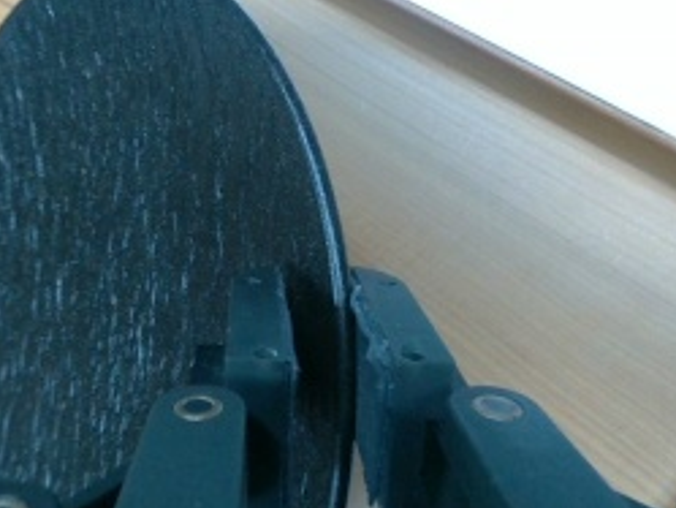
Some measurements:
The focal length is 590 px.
more distant of the point at (443, 493) / the tray seen at (568, 226): tray seen at (568, 226)
the plate seen at (96, 226) depth estimate (cm): 16
depth of the point at (42, 400) (cm): 16
the point at (226, 110) z-depth (cm): 13
